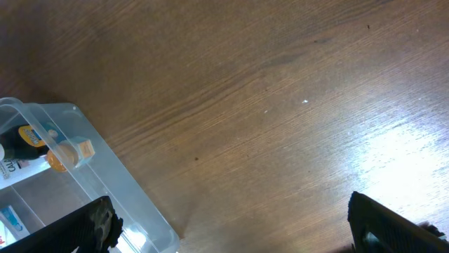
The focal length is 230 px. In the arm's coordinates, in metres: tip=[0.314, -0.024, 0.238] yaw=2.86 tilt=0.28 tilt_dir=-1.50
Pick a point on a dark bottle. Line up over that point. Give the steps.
Dark bottle: at (22, 145)
Spot straight below the gripper: (239, 121)
Offset right in the picture ≈ -0.289 m
Offset up in the picture ≈ -0.030 m
Picture right, in the arm's axes = (cos(yaw), sin(yaw)) = (cos(2.86), sin(2.86)) = (-0.961, 0.278)
Picture up, in the arm's axes = (-sin(yaw), cos(yaw)) = (-0.278, -0.961)
Move = offset right * picture right + offset up * picture up = -0.289 * (-0.961, 0.278) + (-0.030) * (-0.278, -0.961) = (0.286, -0.052) m
New position = tip + move = (0.314, -0.024) + (0.286, -0.052) = (0.600, -0.076) m
Distance to move = sqrt(0.286^2 + (-0.052)^2) = 0.291 m
Already lined up (within 0.02 m)? 0.291 >= 0.02, so no
